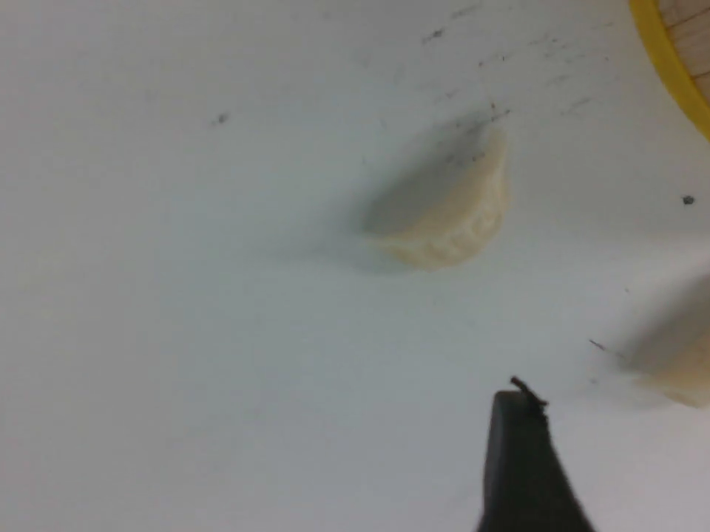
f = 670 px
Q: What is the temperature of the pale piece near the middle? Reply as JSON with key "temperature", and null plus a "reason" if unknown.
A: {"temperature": null, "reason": "The photo can't show temperature."}
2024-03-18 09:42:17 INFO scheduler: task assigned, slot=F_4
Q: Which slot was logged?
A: The logged slot was F_4.
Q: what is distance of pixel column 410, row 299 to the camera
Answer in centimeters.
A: 23.7 cm
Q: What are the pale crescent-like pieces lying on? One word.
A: Table
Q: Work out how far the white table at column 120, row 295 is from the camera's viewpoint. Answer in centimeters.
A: 23.5 cm
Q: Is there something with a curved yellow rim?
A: Yes, a curved yellow rim is visible at the top right.
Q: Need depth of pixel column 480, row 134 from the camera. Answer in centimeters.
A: 23.4 cm
